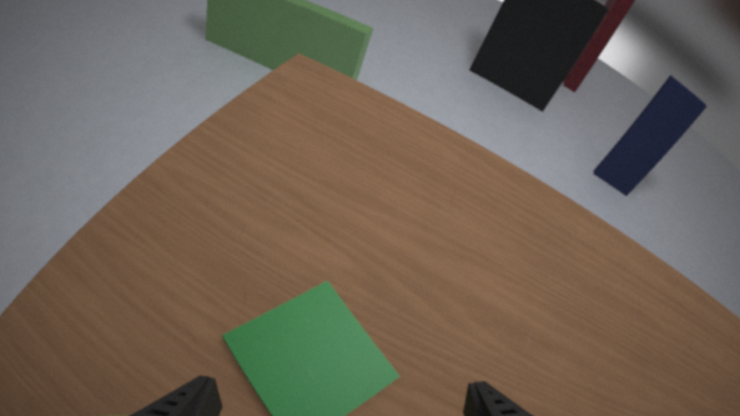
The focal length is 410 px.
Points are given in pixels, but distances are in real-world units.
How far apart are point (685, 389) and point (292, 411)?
0.341 m

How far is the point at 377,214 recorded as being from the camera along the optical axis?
29.5 centimetres

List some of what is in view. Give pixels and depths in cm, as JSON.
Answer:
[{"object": "tile", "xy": [310, 361], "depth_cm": 21.1}]

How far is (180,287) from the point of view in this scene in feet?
0.717

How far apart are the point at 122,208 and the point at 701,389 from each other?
51.4cm

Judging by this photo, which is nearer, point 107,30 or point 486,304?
point 486,304

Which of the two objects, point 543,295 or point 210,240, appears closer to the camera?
point 210,240

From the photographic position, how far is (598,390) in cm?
24.7

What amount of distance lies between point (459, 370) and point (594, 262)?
0.183 meters

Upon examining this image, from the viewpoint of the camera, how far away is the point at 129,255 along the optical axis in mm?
220

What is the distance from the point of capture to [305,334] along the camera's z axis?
0.221 m

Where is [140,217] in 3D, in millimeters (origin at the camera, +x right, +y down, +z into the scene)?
(-151, 6, 238)

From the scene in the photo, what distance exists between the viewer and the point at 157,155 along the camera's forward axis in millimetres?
1416

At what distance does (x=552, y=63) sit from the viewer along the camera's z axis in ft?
7.264

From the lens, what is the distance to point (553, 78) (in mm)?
2272

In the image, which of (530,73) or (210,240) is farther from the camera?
(530,73)

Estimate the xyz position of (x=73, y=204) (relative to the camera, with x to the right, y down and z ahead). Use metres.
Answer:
(-1.057, -0.017, 1.179)

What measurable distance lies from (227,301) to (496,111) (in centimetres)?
228.6
